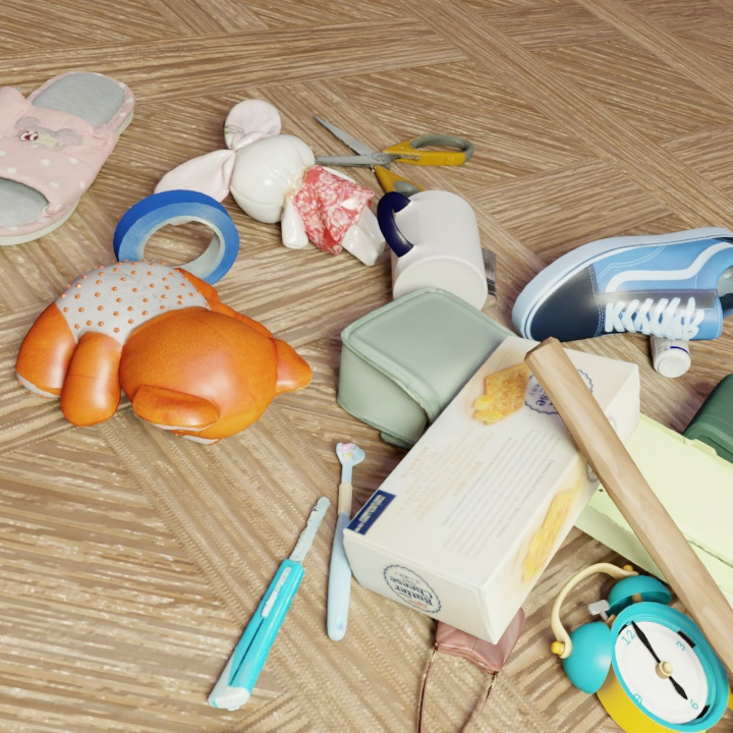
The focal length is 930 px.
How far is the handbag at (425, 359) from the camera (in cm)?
70.6
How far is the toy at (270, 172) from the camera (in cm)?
82.2
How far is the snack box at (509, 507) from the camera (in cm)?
60.8
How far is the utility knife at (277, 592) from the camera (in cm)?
56.8
